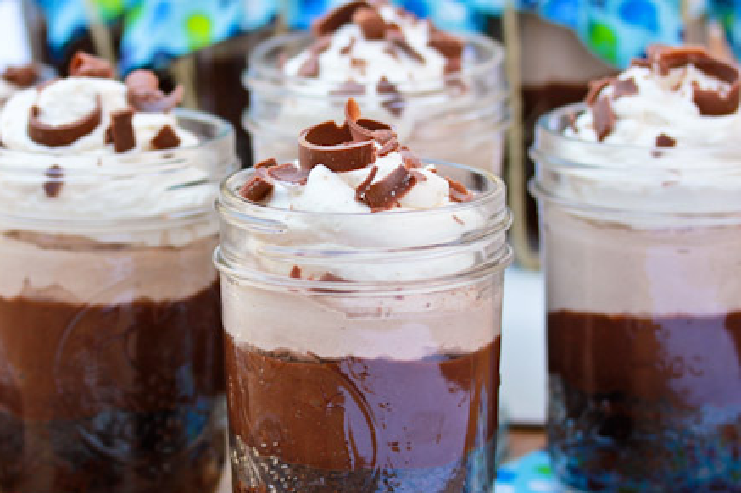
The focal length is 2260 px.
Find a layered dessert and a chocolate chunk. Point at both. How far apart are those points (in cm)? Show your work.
Layered dessert: pixel (362, 370), depth ≈ 51.3 cm
Chocolate chunk: pixel (334, 148), depth ≈ 52.0 cm
Gap across the image ≈ 5.1 cm
Depth gap = 52.0 − 51.3 = 0.7 cm
Distance = √(gap across the image² + depth gap²) = √(5.1² + 0.7²) = 5.1 cm
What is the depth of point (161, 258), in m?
0.58
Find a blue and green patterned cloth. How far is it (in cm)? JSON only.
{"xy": [258, 7], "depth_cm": 68.4}
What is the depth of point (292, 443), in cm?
52.5
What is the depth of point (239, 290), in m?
0.53
